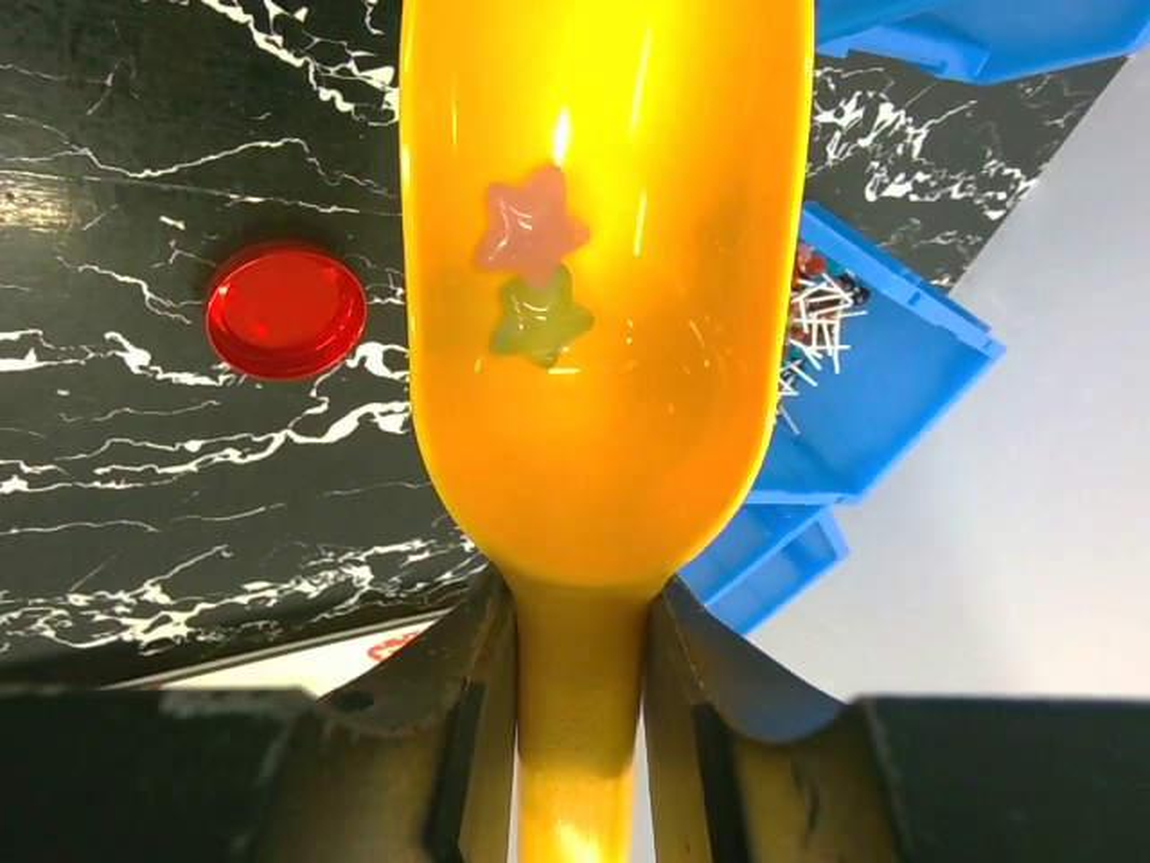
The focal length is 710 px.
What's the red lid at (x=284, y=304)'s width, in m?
0.065 metres

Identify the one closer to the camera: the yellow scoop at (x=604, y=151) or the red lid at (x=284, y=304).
The yellow scoop

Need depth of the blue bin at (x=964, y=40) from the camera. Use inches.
12.6 inches

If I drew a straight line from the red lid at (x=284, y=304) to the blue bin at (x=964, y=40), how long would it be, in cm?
32.8 centimetres

